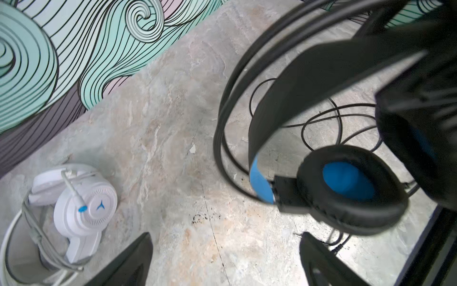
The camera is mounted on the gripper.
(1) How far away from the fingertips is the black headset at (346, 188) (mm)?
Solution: 138 mm
